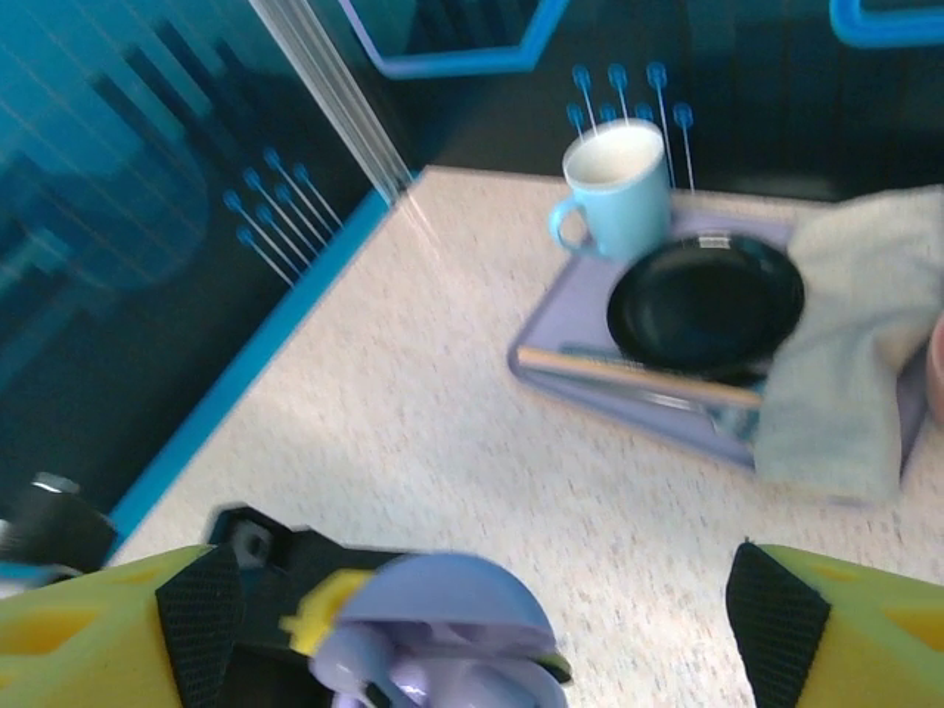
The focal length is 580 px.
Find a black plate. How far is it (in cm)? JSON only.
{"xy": [705, 309], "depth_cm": 46.8}
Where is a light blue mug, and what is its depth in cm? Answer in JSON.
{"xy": [614, 165], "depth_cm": 51.0}
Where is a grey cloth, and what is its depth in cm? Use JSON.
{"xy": [870, 257], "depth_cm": 41.3}
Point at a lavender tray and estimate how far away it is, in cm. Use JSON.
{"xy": [568, 316], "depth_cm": 53.2}
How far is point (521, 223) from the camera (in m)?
0.643
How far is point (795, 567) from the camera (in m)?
0.078
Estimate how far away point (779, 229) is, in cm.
49.4
